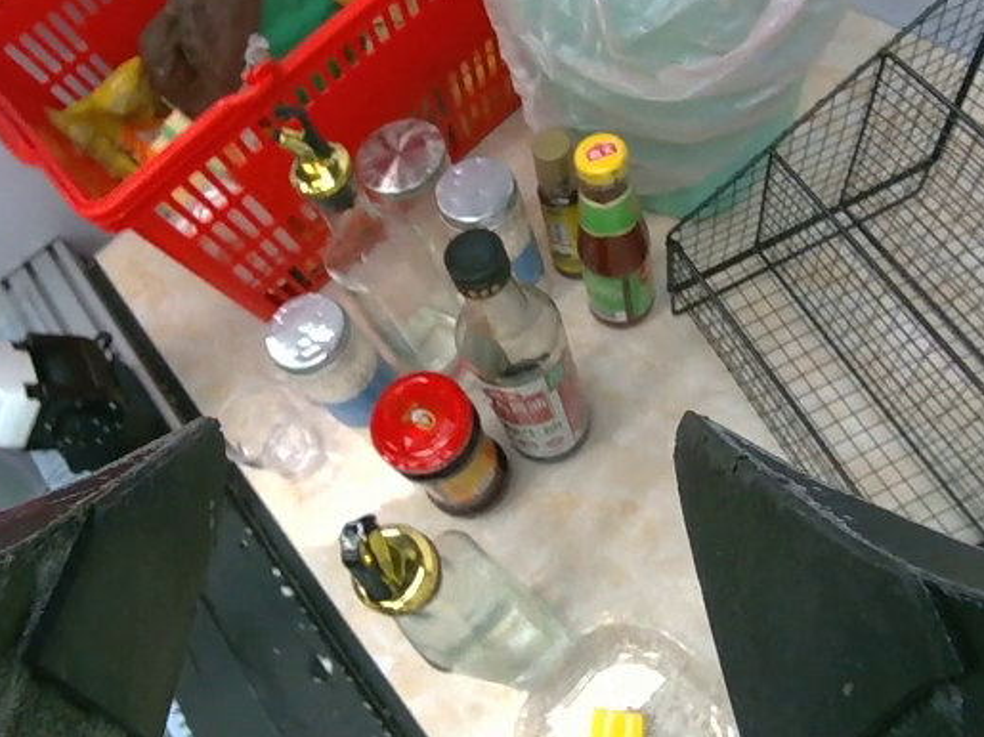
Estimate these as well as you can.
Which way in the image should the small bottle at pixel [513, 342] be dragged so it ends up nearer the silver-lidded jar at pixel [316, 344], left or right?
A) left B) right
A)
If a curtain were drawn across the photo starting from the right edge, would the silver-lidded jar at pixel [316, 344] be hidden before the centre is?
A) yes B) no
B)
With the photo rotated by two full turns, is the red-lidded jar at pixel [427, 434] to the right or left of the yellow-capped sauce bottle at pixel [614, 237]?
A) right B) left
B)
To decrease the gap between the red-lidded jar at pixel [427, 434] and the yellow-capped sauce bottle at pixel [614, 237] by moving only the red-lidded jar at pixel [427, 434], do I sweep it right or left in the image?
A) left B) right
B)
